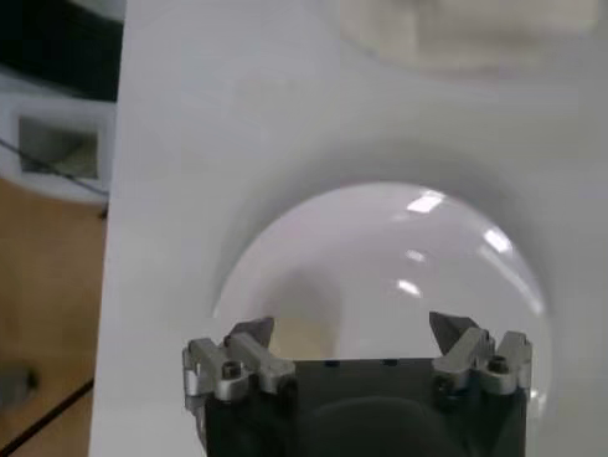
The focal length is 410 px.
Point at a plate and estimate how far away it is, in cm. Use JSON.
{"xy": [377, 273], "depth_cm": 39.1}
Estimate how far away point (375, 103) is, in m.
0.396
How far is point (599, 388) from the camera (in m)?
0.410
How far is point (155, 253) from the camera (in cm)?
38.6
